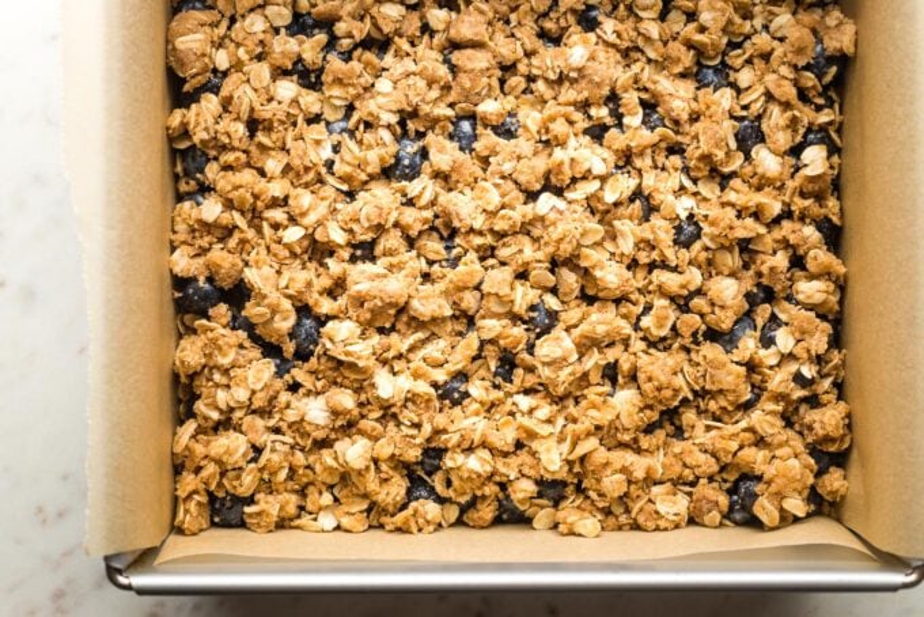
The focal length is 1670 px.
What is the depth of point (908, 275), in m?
0.448
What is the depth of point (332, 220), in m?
0.484
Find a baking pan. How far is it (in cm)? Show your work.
Pixel: (526, 574)
Edges: (112, 574), (920, 574)
Size in pixels = 920 - 112 = 808 px
Physical size ≈ 21.3 cm
Distance = focal length · physical size / size in pixels = 1670 · 21.3 / 808 = 44.0 cm
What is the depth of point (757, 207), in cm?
48.4
